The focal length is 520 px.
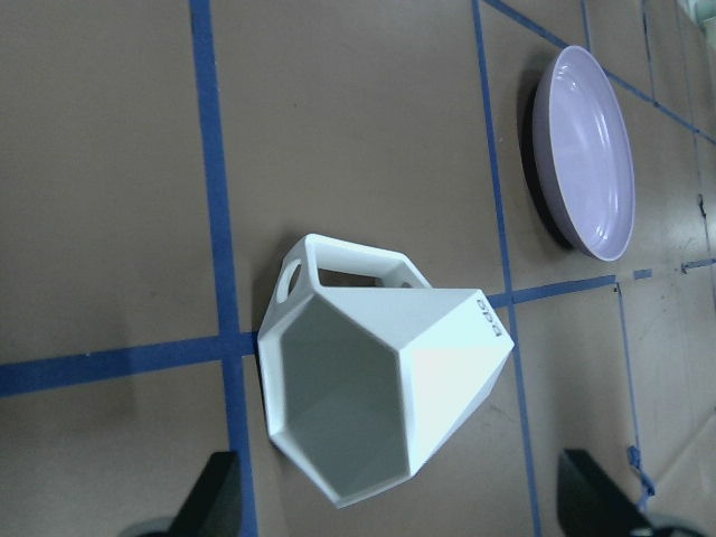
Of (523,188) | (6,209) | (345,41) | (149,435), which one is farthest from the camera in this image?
(523,188)

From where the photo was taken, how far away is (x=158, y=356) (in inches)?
7.71

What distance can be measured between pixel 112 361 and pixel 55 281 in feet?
0.111

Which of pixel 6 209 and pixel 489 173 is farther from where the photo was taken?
pixel 489 173

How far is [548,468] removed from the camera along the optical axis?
0.407 metres

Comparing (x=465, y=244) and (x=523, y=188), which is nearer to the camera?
(x=465, y=244)

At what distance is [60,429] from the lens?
6.71 inches

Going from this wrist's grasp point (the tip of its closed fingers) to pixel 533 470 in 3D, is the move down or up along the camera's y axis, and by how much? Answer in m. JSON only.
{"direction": "down", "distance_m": 0.094}

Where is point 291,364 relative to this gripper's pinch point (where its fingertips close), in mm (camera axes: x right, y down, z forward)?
(-41, -19, 53)

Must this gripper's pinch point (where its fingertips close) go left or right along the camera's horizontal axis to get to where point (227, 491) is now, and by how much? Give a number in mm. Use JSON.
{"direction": "left", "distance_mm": 46}

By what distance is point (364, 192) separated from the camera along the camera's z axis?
287mm

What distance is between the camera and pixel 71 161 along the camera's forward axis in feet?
0.593

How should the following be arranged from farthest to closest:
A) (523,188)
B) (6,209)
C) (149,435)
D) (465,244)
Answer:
(523,188), (465,244), (149,435), (6,209)

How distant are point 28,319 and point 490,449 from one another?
28.9 centimetres

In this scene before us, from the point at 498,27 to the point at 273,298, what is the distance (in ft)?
1.056

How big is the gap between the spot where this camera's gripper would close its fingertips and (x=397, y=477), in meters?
0.026

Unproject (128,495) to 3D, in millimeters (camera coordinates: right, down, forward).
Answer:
(-83, 81, 183)

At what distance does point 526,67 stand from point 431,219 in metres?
0.212

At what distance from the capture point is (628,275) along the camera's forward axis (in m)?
0.589

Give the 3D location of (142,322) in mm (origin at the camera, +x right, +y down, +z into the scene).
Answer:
(-82, 21, 193)

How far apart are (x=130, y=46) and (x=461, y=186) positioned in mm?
225

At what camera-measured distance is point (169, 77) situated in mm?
211

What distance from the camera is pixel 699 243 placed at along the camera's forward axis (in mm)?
872

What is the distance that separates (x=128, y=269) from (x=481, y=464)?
258 mm

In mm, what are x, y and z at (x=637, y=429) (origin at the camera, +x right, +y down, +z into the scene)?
(297, 175, 559)

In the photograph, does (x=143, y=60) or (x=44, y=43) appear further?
(x=143, y=60)

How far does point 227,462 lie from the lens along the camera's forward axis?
135 mm
